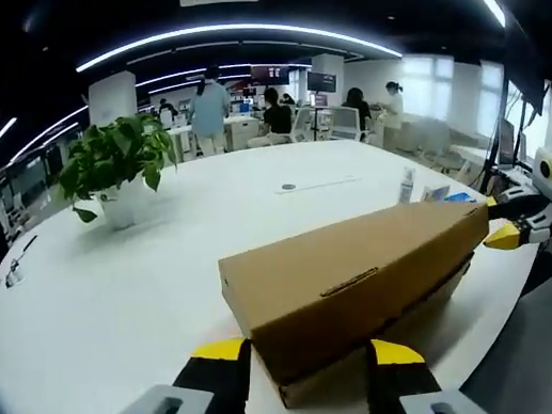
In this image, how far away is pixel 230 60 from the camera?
517.5 centimetres

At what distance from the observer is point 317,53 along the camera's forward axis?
501.7 centimetres

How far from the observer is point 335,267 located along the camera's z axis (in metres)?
0.127

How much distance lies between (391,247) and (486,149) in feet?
15.198

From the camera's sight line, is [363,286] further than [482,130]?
No

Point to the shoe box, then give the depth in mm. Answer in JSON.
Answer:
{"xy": [358, 281], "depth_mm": 106}

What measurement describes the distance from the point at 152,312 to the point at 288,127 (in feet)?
8.940

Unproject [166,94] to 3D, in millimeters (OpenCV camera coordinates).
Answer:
(-3236, -3293, 5340)

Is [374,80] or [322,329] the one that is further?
[374,80]

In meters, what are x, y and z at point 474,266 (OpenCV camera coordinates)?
(0.374, 0.101, 0.292)

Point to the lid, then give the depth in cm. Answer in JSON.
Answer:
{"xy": [374, 253], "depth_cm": 13.3}

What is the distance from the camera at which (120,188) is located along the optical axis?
461 mm

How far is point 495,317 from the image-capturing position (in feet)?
0.609

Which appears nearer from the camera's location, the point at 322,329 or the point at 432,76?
the point at 322,329

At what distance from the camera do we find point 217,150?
9.326 feet

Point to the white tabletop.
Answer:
(117, 290)

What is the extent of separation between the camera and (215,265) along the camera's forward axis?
36.7 cm

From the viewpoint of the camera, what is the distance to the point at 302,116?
2701 millimetres

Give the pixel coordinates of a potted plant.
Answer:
(117,168)

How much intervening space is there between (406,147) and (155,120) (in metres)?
4.661

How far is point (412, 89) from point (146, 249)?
5.450 m
